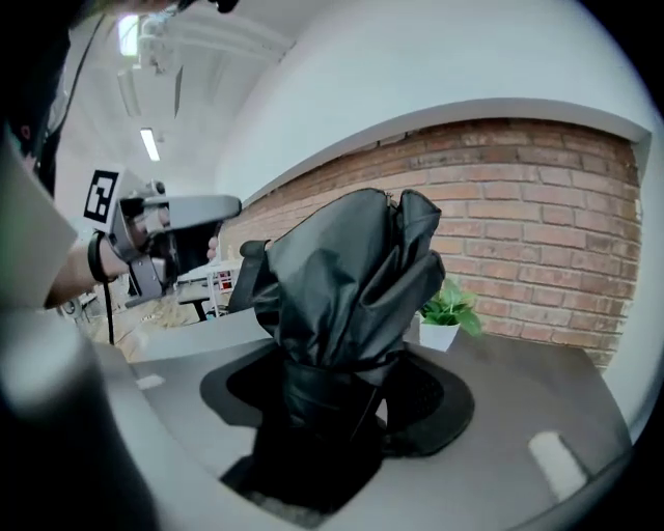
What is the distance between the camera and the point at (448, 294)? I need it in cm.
About 30.4 centimetres.
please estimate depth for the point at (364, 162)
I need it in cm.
About 58.7 centimetres.
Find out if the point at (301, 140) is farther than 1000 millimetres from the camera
Nope.
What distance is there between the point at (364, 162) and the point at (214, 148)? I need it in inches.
About 157.3 inches.
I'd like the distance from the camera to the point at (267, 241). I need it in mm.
About 1058 millimetres.
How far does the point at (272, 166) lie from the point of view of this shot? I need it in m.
About 0.876 metres.
